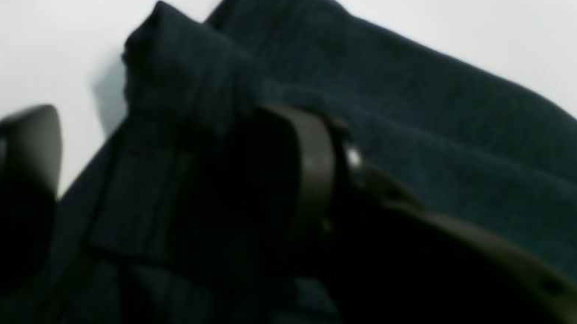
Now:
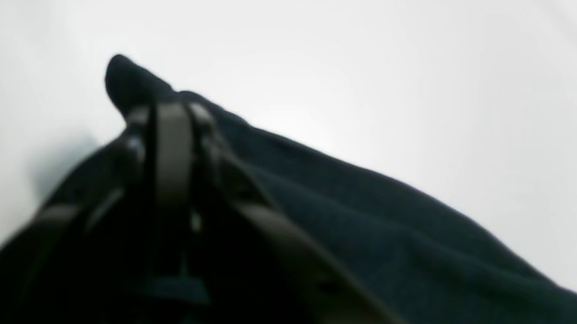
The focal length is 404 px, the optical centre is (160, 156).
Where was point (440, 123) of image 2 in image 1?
[569, 36]
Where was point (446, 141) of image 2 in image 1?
[576, 60]
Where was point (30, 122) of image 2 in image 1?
[45, 0]
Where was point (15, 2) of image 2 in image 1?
out of view
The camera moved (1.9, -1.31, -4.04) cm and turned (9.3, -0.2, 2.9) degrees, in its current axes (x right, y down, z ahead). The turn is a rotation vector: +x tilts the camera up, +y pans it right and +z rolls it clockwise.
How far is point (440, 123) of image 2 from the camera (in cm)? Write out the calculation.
Match in image 1: (569, 36)
Lens distortion: too large to triangulate
Depth by eye ≈ 20.1 cm
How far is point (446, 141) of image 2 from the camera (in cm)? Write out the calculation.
Match in image 1: (576, 60)
Lens distortion: too large to triangulate
Depth by eye ≈ 19.7 cm
